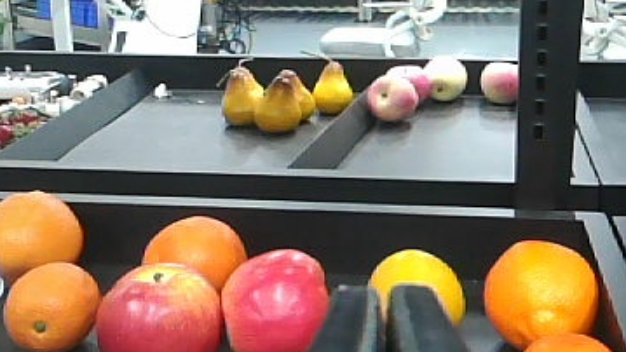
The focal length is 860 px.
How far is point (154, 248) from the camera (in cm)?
77.1
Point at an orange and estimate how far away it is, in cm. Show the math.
Pixel: (543, 284)
Edges: (485, 303), (595, 276)
Size in the image = √((595 − 485)² + (303 − 276)²) = 113 px
Actual size ≈ 9.2 cm
Distance from the camera = focal length × actual size ÷ size in the image = 860 × 9.2 ÷ 113 = 70.0 cm
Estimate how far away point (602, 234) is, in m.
0.796
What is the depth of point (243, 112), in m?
1.391
